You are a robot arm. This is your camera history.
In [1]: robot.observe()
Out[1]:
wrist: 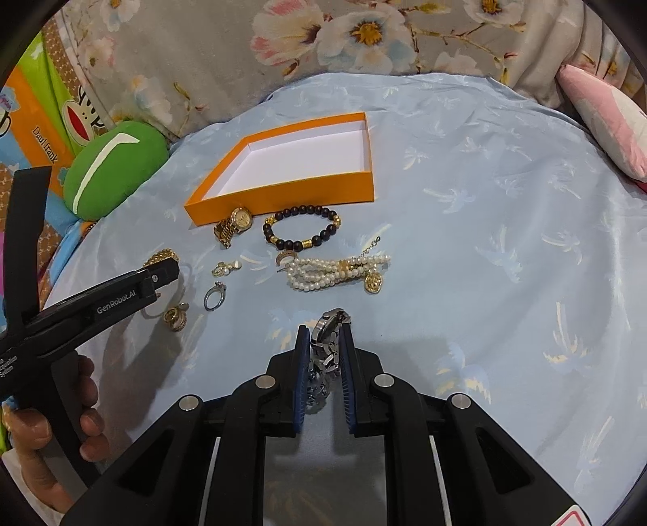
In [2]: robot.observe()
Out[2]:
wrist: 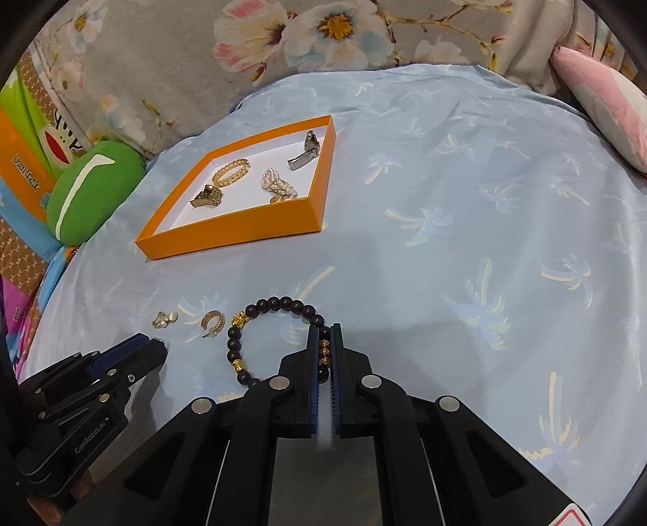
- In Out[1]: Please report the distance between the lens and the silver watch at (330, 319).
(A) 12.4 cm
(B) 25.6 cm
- (A) 12.4 cm
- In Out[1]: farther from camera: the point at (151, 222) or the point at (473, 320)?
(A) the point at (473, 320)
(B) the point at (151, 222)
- (B) the point at (151, 222)
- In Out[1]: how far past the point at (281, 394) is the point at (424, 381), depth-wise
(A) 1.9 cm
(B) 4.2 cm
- (B) 4.2 cm
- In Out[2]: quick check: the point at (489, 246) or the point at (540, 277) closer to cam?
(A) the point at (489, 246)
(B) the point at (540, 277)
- (B) the point at (540, 277)
